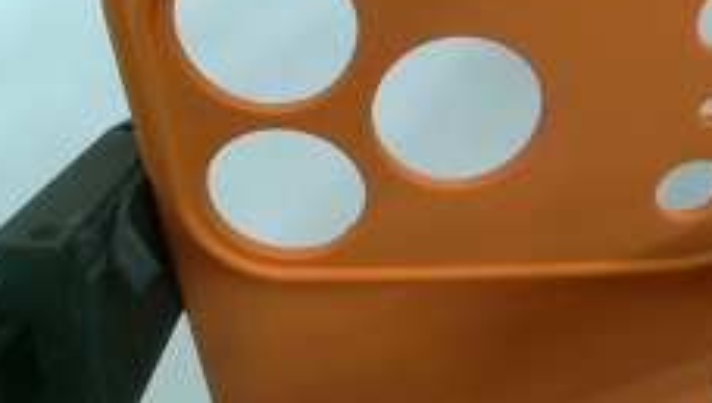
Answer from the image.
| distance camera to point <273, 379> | 9.5 cm |
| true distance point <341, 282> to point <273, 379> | 2.0 cm |
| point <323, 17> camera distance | 26.9 cm |
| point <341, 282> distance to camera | 8.4 cm |
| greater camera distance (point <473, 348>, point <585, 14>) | point <473, 348> |
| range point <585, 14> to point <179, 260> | 5.6 cm |
